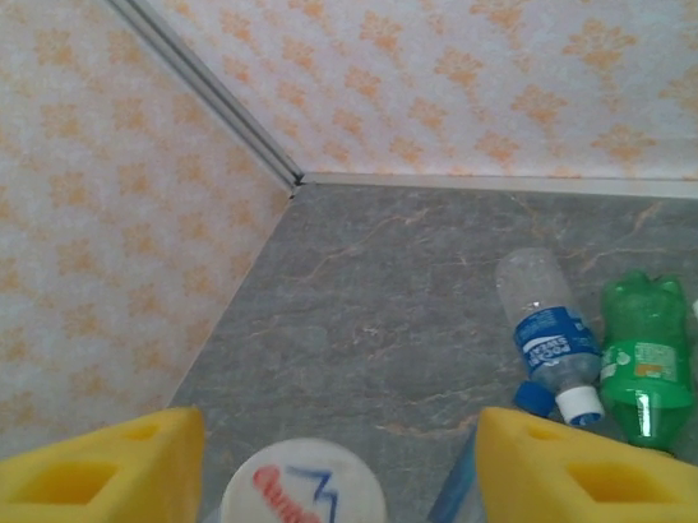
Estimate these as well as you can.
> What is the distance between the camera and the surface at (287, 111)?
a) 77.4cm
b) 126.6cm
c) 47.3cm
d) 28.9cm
a) 77.4cm
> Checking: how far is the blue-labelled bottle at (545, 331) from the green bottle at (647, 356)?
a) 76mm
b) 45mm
a) 76mm
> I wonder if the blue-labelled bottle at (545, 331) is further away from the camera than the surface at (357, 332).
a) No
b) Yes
a) No
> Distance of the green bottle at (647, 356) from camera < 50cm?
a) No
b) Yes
b) Yes
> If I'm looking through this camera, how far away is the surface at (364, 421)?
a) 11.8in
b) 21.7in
b) 21.7in
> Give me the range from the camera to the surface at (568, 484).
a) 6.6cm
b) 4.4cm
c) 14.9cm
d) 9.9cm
a) 6.6cm
